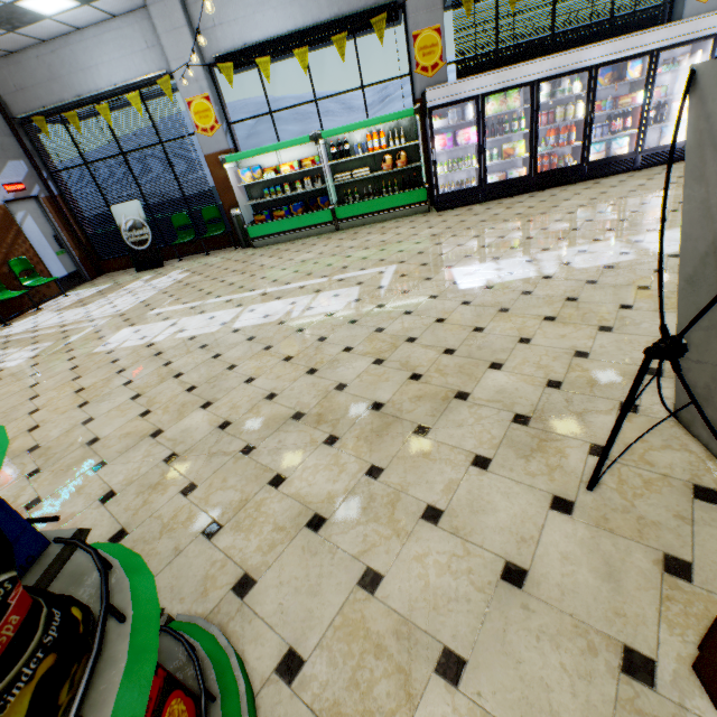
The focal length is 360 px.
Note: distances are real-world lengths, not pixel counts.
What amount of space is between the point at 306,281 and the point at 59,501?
4.12m

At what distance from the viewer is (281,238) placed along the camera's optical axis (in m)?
8.79

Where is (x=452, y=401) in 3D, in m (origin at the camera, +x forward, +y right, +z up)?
(2.56, 0.67, -0.31)

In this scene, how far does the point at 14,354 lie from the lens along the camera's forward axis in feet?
18.9

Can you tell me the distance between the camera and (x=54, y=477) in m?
2.79

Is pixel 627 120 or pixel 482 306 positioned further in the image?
pixel 627 120

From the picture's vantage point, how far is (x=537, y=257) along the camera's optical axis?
179 inches

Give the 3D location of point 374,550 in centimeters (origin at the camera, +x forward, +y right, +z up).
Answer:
(175, 8, -94)

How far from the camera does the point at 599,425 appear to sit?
211 cm

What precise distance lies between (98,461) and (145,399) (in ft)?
2.68

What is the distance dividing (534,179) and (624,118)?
1963 mm

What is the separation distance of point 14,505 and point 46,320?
6.26m

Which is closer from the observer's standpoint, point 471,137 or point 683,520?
point 683,520

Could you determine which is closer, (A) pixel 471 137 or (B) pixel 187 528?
(B) pixel 187 528

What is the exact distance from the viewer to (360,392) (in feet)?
9.48

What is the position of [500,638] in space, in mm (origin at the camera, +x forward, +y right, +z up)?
(1362, 539, -1062)

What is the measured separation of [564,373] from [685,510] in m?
1.11

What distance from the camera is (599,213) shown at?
5.54 metres

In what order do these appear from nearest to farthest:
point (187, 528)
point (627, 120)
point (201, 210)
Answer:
point (187, 528), point (627, 120), point (201, 210)

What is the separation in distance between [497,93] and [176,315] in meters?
7.25

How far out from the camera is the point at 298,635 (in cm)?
151

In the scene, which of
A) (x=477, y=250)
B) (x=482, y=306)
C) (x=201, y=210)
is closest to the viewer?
(x=482, y=306)

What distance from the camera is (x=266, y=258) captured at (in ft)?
25.8
